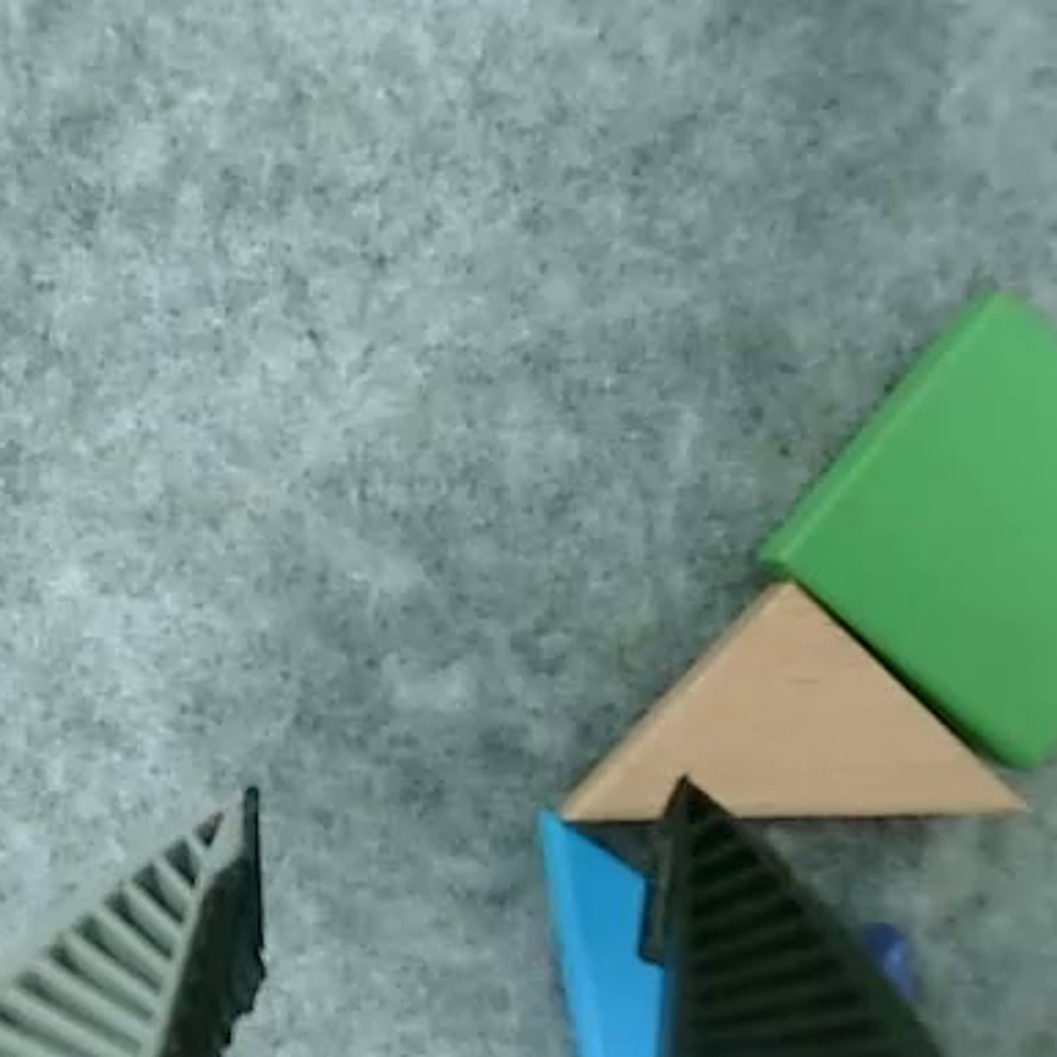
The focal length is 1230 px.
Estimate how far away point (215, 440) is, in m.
0.136
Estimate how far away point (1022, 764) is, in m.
0.128
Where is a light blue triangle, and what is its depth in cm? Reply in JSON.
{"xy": [599, 1019], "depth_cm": 13.2}
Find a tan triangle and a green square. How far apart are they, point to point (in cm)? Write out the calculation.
Tan triangle: pixel (786, 726), depth: about 12.7 cm
Green square: pixel (1006, 525), depth: about 12.5 cm
Gap in the image plane: about 2.9 cm
Depth gap = 12.7 - 12.5 = 0.2 cm
Total distance = sqrt(gap in the image plane^2 + depth gap^2) = sqrt(2.9^2 + 0.2^2) = 2.9 cm
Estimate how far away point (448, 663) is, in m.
0.136
